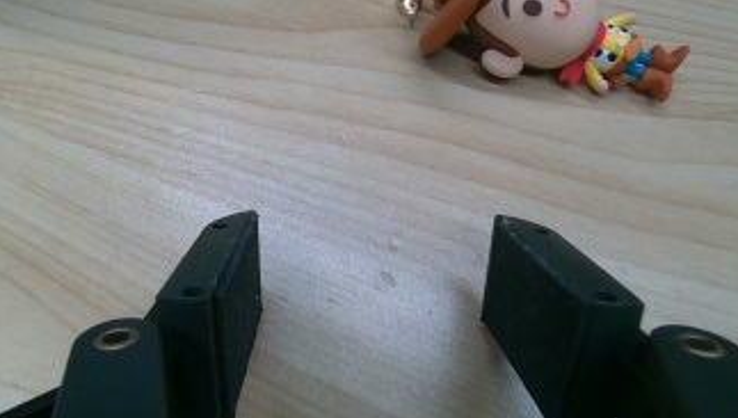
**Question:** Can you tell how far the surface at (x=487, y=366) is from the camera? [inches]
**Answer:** 4.1 in

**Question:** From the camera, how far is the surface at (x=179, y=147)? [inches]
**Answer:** 5.0 in

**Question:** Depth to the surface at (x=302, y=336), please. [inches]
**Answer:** 4.1 in

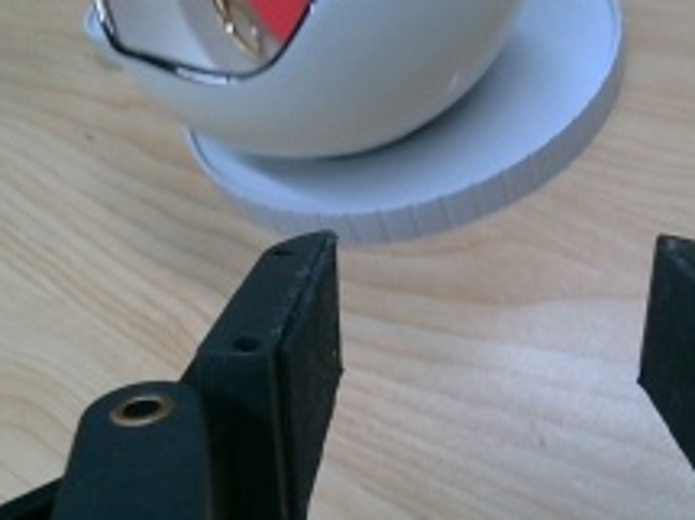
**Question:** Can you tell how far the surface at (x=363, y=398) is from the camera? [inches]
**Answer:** 7.7 in

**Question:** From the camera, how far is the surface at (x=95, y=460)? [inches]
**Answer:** 2.6 in

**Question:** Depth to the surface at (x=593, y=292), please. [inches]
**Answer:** 7.5 in

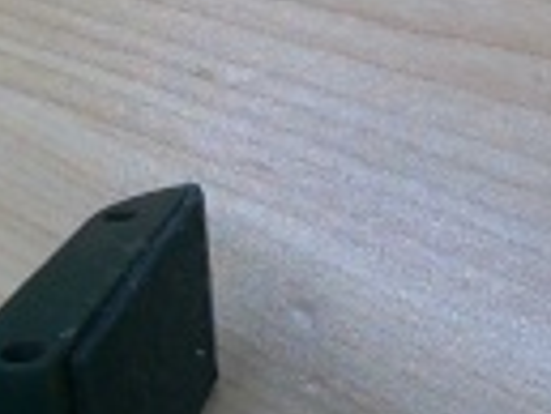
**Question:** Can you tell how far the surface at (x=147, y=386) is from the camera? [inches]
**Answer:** 3.1 in

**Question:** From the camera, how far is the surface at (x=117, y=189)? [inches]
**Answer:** 4.8 in

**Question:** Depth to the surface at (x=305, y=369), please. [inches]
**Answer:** 4.2 in

